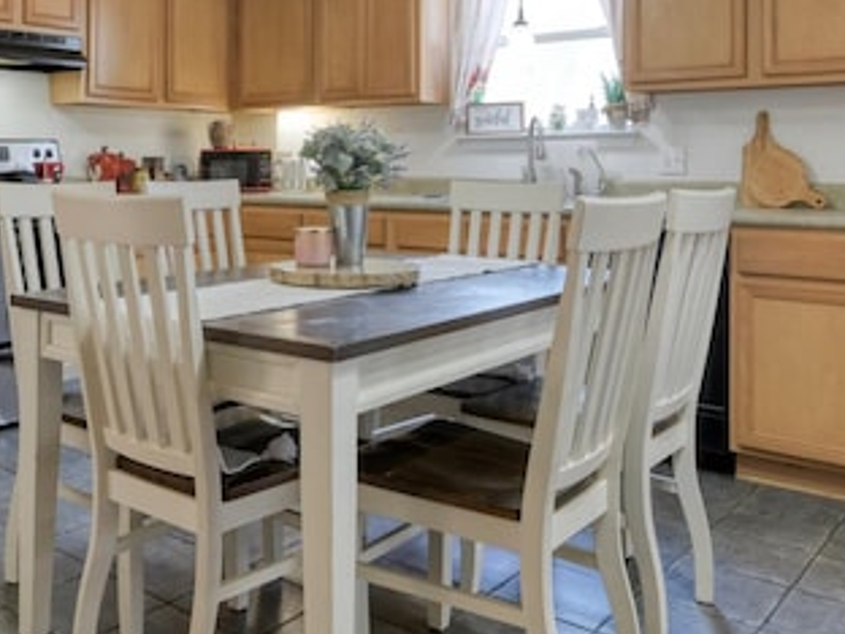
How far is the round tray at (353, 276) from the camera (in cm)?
221.0
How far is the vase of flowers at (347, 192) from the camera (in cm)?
226.0
